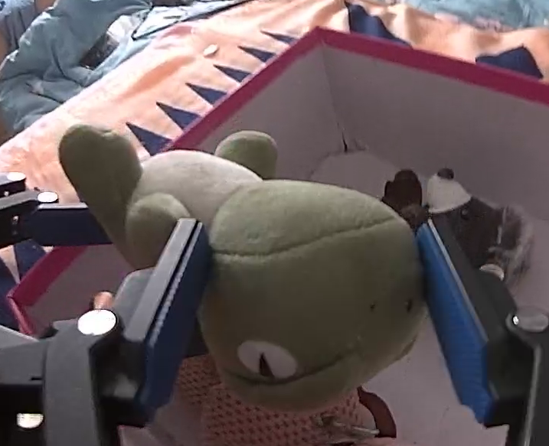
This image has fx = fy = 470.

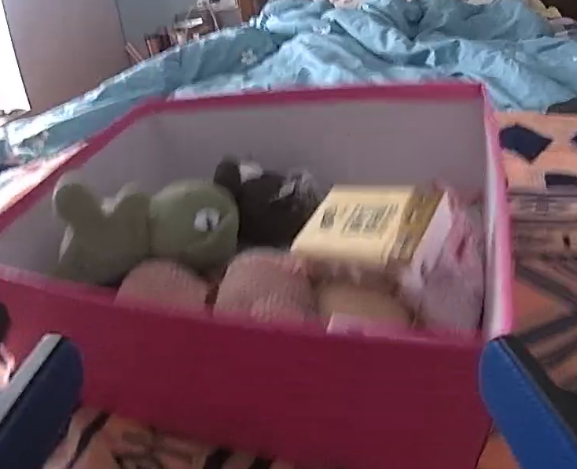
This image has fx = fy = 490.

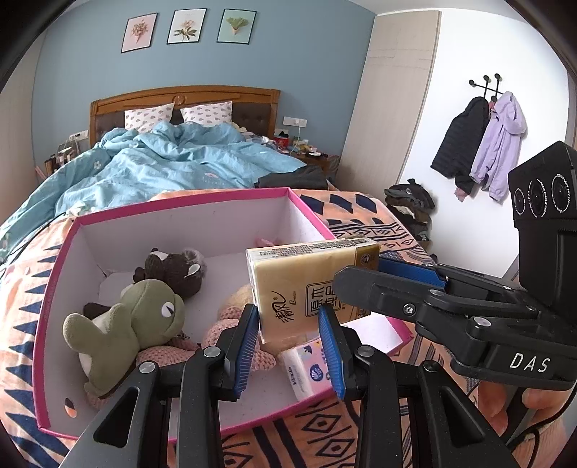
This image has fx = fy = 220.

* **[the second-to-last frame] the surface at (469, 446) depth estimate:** 17 cm.
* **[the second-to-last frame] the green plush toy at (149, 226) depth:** 29 cm.
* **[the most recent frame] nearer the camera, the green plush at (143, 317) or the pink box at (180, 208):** The green plush.
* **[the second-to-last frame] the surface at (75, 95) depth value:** 250 cm.
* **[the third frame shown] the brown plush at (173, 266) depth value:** 22 cm.
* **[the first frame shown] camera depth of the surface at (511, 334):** 8 cm.
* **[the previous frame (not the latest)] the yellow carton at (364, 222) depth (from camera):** 25 cm.
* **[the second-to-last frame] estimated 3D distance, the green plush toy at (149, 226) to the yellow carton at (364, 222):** 13 cm.
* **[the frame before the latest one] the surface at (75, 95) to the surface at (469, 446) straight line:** 280 cm.
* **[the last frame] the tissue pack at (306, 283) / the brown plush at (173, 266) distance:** 17 cm.
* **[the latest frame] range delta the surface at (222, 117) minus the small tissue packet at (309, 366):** 128 cm.
